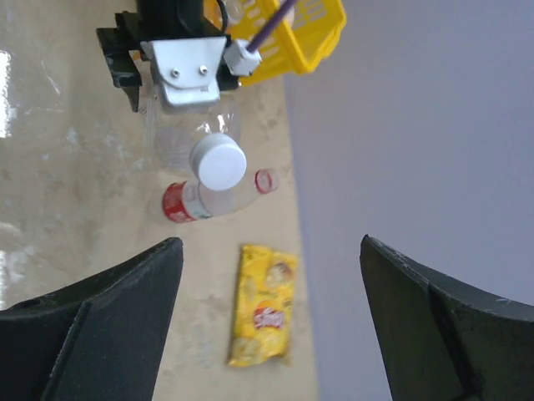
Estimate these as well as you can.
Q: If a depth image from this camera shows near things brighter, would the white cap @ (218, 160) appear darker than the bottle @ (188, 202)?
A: No.
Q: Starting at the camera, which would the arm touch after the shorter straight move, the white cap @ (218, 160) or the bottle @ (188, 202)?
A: The white cap.
